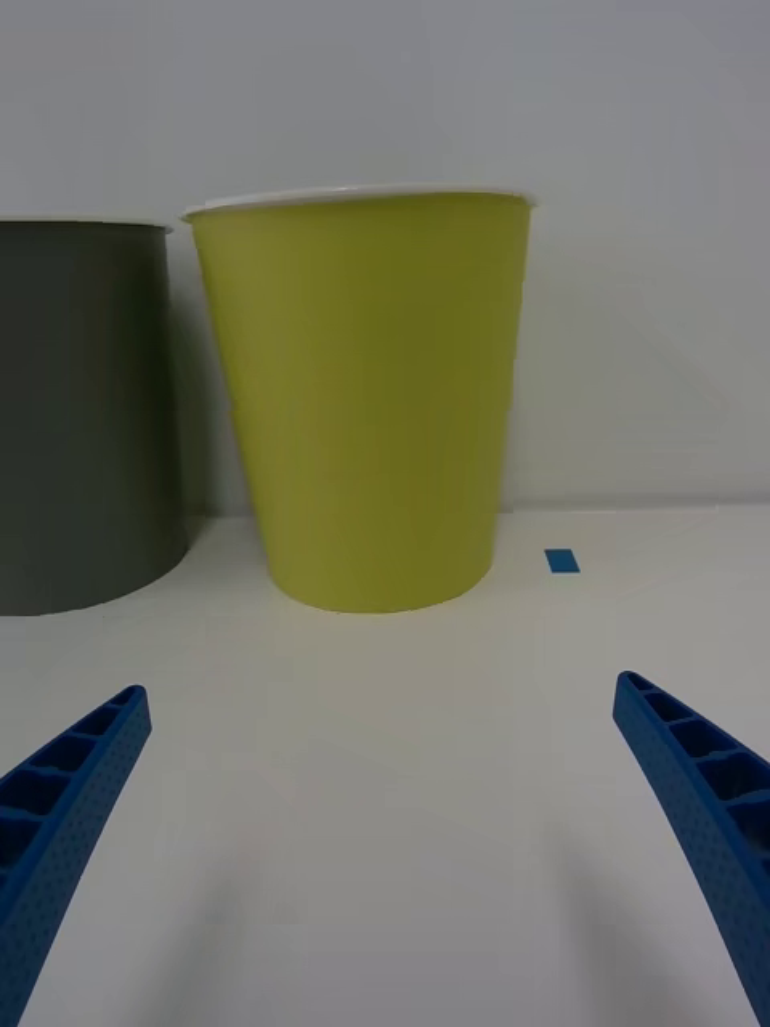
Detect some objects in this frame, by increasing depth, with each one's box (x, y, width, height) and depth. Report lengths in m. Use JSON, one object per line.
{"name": "yellow-green paper cup", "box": [186, 188, 345, 423], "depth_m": 0.317}
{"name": "dark gray cup", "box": [0, 220, 186, 395], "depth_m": 0.389}
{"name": "small blue square", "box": [544, 549, 37, 25], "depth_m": 0.444}

